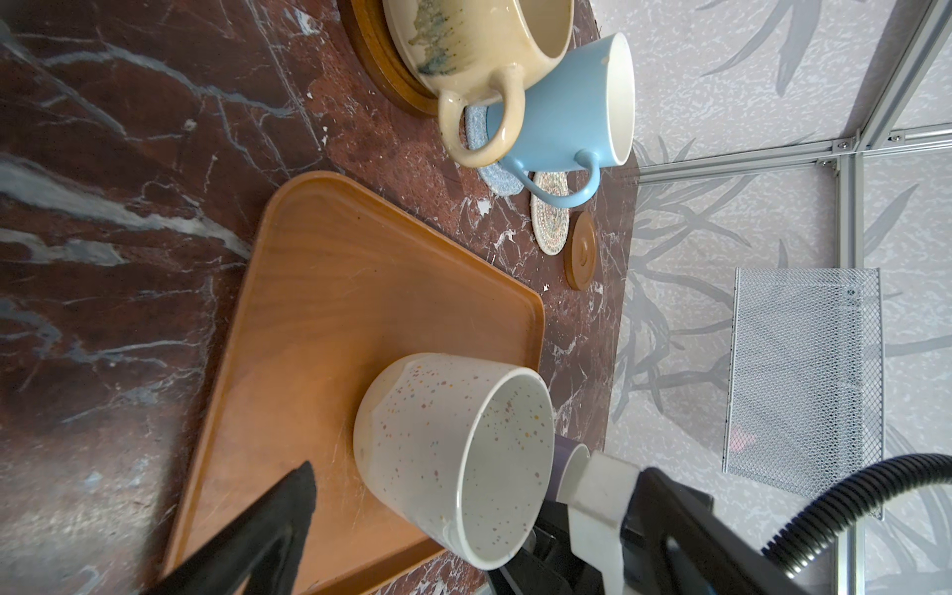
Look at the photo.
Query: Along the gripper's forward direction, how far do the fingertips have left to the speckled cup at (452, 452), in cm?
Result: roughly 4.0cm
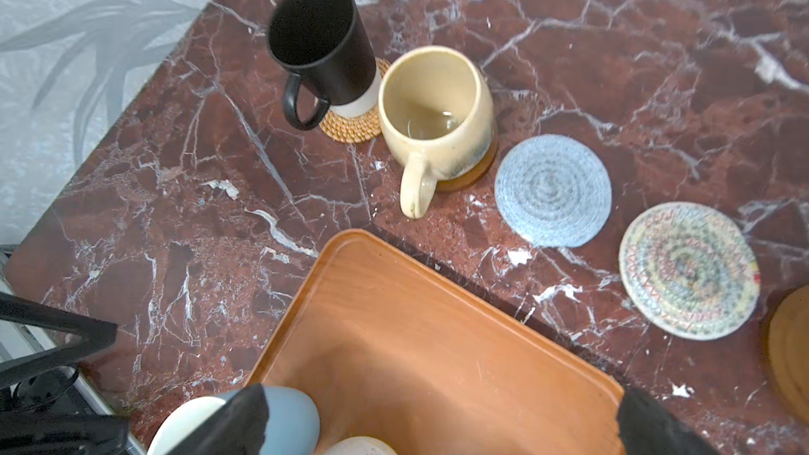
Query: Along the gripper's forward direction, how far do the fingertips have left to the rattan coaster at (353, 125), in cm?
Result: roughly 33.7cm
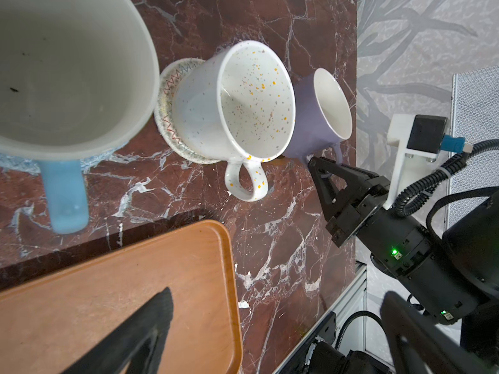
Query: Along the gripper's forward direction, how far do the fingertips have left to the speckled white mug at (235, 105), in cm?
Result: roughly 20.8cm
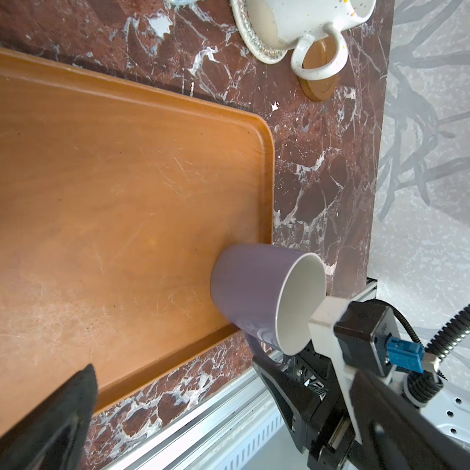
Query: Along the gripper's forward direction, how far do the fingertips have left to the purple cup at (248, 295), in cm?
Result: roughly 12.2cm
